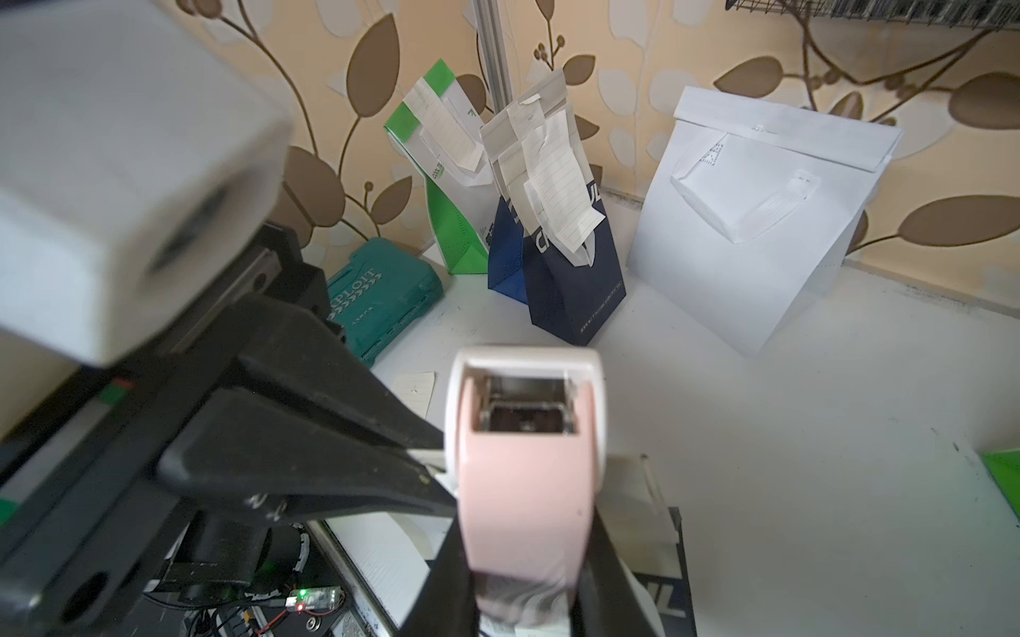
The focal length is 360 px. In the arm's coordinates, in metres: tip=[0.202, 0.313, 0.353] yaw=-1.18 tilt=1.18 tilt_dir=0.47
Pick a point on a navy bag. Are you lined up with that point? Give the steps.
Navy bag: at (571, 297)
Where the gripper would land if lowered straight down: (520, 515)
Error right in the image ≈ 0.023 m
Error up in the image ≈ 0.300 m
Image right, in the arm's axes = (cos(yaw), sin(yaw)) = (cos(-1.18), sin(-1.18)) = (0.381, -0.925)
Image up, in the arm's axes = (-sin(yaw), cos(yaw)) = (0.925, 0.381)
Move = error right × image right + error up × image up = 0.023 × (0.381, -0.925) + 0.300 × (0.925, 0.381) = (0.286, 0.093) m
Goal = tip + move = (0.202, 0.313) + (0.286, 0.093) = (0.488, 0.406) m
Length of the move = √(0.286² + 0.093²) = 0.301 m
Lined up (within 0.02 m)? 0.301 ≥ 0.02, so no
